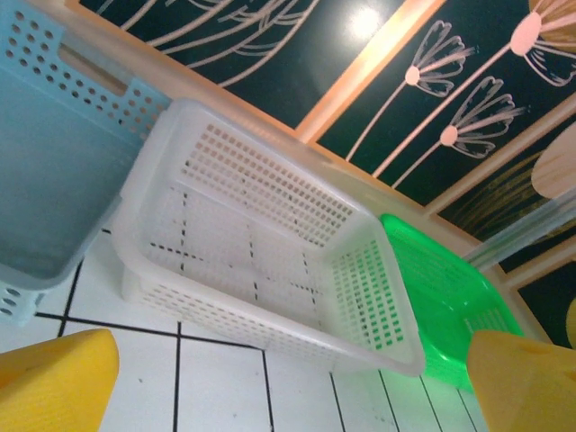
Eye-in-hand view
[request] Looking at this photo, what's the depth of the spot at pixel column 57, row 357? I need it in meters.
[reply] Approximately 0.074 meters
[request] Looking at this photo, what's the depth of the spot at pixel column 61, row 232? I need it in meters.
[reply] Approximately 0.329 meters
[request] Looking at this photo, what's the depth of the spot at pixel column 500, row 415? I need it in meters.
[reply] Approximately 0.082 meters
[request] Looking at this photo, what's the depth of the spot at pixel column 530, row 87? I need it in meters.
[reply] Approximately 0.556 meters
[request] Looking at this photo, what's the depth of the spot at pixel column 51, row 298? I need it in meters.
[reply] Approximately 0.291 meters
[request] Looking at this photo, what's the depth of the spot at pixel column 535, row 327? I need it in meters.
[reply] Approximately 0.762 meters
